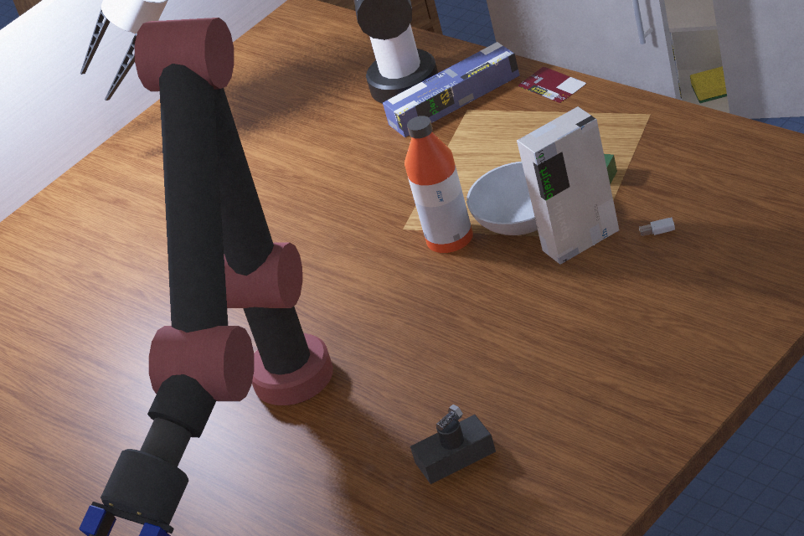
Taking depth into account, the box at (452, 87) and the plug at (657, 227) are 44cm apart.
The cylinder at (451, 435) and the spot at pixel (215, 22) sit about 53cm from each other.
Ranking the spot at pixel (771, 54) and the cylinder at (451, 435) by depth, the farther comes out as the spot at pixel (771, 54).
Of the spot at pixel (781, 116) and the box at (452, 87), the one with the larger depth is the spot at pixel (781, 116).
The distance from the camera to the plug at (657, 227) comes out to 249cm.
